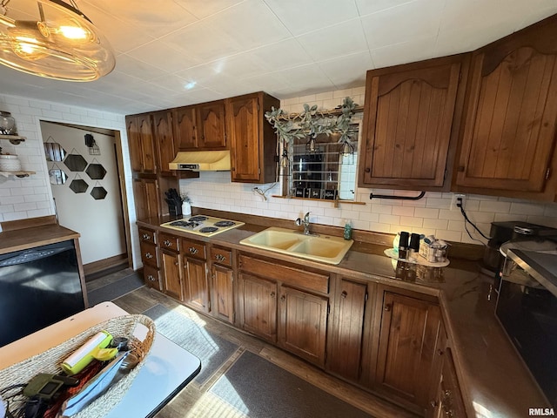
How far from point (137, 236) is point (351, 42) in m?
3.57

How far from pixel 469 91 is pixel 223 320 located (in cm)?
266

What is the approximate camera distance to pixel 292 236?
7.32 ft

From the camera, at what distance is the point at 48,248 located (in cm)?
205

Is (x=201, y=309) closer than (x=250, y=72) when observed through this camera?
No

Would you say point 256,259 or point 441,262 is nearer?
point 441,262

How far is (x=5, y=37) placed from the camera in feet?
2.59

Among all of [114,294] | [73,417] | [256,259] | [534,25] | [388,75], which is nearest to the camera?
[73,417]

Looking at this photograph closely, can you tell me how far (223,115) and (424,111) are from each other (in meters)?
1.74

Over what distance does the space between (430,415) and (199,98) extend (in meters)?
2.97

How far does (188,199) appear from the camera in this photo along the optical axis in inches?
123

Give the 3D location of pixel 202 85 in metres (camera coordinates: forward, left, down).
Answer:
(1.90, 0.65, -1.04)

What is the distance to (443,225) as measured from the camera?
5.65ft

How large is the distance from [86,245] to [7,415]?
134 inches

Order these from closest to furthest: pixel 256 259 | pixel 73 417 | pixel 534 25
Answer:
pixel 73 417
pixel 534 25
pixel 256 259

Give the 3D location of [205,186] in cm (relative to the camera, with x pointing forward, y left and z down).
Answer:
(296, 96, -29)

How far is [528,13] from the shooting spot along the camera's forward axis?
3.26 ft

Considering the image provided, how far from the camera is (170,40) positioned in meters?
1.24

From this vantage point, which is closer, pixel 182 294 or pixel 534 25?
pixel 534 25

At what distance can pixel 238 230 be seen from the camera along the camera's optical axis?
93.9 inches

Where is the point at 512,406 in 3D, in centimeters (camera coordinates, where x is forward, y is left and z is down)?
(66, -69, 58)

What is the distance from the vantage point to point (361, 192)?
6.57 feet

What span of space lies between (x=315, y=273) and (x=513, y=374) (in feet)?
3.41
